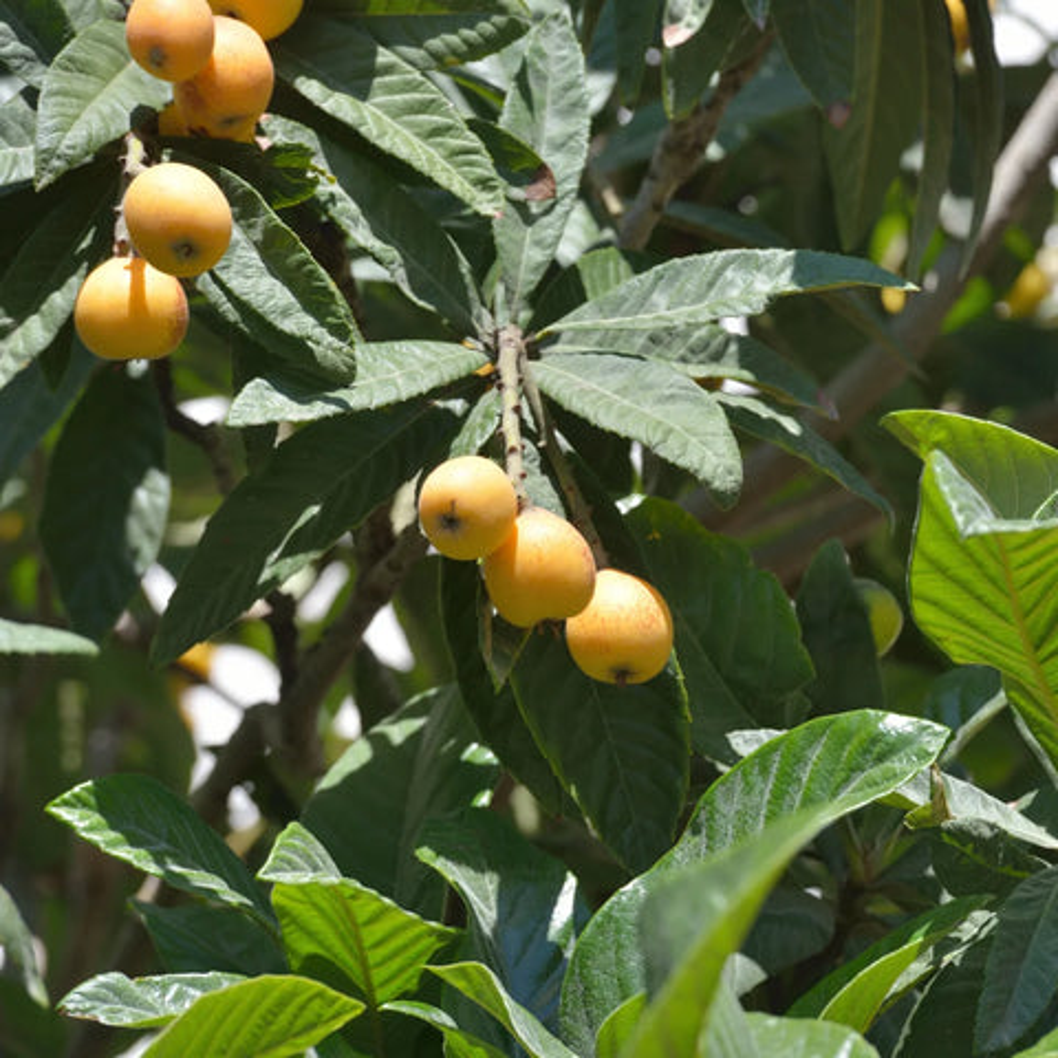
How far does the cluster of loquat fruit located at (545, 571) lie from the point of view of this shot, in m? 0.867m
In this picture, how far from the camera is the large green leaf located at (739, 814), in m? 0.878m
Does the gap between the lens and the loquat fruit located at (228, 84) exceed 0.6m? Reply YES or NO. YES
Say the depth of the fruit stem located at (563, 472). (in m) 0.951m
